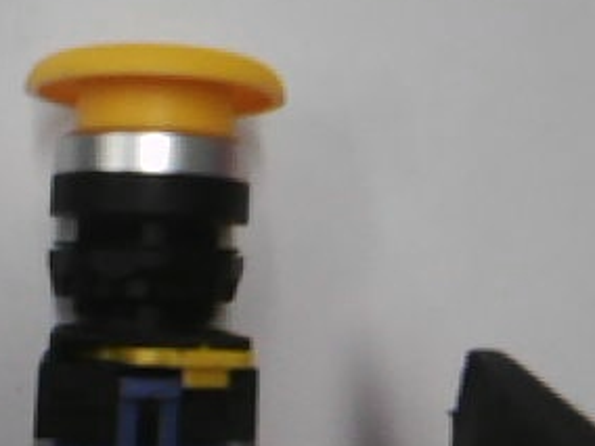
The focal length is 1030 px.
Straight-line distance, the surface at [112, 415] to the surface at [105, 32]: 0.07 m.
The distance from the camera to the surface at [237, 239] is 0.17 m.
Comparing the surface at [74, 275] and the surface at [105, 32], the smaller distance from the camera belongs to the surface at [74, 275].
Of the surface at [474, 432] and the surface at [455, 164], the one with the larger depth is the surface at [455, 164].
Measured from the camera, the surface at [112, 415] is 0.13 m away.
